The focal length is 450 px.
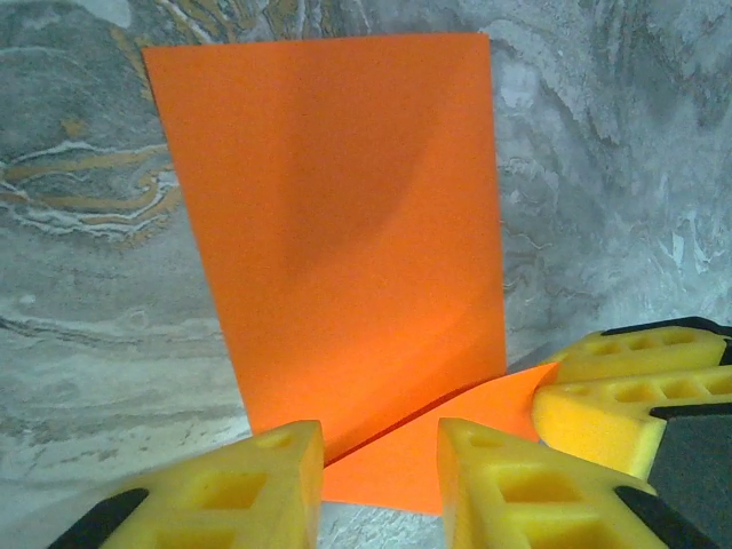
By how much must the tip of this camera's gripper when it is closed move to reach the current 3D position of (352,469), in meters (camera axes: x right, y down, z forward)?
(-0.007, 0.020, 0.034)

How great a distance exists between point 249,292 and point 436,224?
0.205 ft

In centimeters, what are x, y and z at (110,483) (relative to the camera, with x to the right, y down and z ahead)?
(-5.0, 4.0, 8.4)

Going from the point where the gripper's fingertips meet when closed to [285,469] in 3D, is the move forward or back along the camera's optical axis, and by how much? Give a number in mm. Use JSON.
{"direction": "back", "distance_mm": 24}

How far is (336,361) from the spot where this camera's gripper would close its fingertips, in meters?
0.03

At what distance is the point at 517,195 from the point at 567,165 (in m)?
0.04

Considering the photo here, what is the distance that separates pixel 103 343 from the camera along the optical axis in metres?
0.08

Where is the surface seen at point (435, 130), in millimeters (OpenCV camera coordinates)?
(18, -41, 128)

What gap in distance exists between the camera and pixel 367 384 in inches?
5.00

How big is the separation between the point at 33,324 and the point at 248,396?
45mm

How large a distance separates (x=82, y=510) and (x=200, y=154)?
7.0 centimetres

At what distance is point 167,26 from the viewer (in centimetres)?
7.9

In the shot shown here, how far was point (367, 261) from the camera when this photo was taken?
0.12 m

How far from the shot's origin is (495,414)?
0.16 metres

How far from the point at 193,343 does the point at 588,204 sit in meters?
0.18

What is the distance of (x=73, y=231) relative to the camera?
7.4 cm

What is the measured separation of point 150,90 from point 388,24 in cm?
6.2

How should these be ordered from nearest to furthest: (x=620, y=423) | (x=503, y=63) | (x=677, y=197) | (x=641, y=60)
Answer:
(x=620, y=423), (x=503, y=63), (x=641, y=60), (x=677, y=197)

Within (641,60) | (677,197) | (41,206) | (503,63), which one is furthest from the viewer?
(677,197)

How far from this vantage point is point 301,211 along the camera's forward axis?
0.10 meters

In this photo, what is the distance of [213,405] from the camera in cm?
9.6

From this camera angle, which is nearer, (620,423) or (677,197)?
(620,423)

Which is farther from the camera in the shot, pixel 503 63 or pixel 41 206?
pixel 503 63

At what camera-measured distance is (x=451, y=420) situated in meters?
0.09

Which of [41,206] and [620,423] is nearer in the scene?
[41,206]

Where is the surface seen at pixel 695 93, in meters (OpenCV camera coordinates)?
(0.208, -0.117, 0.284)

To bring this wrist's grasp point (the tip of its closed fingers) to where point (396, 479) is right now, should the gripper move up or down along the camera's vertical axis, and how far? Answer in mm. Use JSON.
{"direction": "down", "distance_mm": 29}
